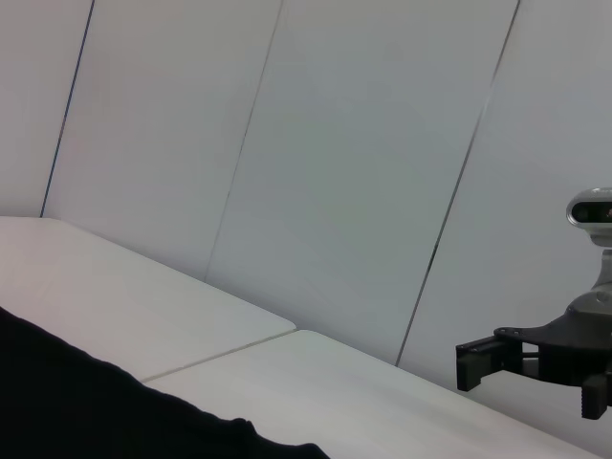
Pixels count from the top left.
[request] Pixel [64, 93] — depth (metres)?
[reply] The depth is 1.141 metres.
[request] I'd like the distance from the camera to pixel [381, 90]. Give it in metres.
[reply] The depth is 0.945 metres.
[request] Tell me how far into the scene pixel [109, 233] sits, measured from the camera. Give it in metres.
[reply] Roughly 1.140 metres from the viewpoint.
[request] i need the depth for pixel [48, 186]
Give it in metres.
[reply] Pixel [48, 186] sits about 1.171 metres away.
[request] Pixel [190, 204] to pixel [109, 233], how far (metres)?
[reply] I'd say 0.189 metres.
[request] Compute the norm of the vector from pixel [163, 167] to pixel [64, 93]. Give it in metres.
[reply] I get 0.256 metres.
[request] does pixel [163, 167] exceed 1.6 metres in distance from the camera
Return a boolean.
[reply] false
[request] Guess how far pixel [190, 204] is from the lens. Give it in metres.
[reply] Close to 1.075 metres.
